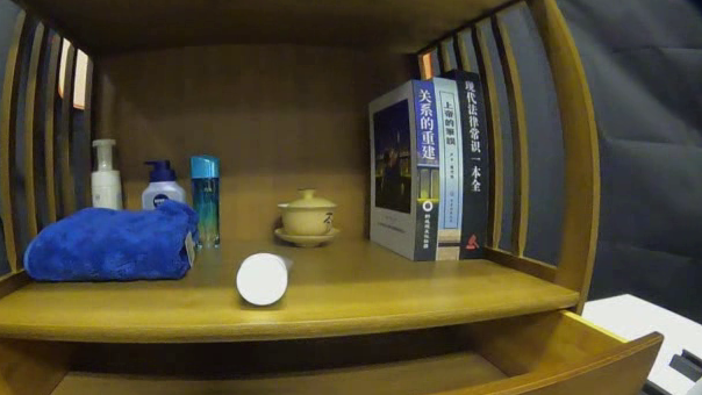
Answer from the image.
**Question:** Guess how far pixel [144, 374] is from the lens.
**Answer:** ~322 mm

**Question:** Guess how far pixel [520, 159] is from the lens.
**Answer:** ~424 mm

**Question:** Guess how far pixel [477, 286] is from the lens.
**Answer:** ~351 mm

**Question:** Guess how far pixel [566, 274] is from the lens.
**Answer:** ~344 mm

